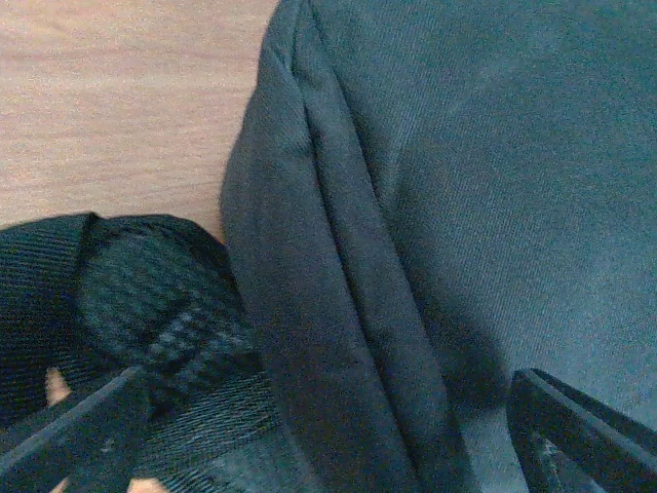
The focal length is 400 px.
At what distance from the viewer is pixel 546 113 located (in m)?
0.114

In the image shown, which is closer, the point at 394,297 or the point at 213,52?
the point at 394,297

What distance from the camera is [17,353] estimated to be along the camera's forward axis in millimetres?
104

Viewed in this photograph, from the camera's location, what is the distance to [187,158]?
6.29 inches

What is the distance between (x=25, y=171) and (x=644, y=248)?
0.202 metres

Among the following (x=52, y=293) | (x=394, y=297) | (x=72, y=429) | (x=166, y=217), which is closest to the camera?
(x=72, y=429)

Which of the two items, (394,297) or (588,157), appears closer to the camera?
(394,297)

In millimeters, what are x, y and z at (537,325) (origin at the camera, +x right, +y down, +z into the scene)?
(54, 19, 100)

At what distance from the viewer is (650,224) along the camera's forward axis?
0.396 feet

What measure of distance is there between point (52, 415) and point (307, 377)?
4.7 centimetres

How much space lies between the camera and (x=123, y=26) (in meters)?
0.162

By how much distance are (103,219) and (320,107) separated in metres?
0.086

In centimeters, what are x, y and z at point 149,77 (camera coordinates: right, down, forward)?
(-7.1, -6.9, 16.1)

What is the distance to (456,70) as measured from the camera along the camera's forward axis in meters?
0.105

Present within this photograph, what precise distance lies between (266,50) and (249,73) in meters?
0.092

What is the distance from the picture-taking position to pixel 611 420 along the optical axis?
62 mm

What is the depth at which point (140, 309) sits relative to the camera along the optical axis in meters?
0.126

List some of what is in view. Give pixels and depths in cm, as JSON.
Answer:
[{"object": "black webbing strap", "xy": [36, 298], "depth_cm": 10.8}]
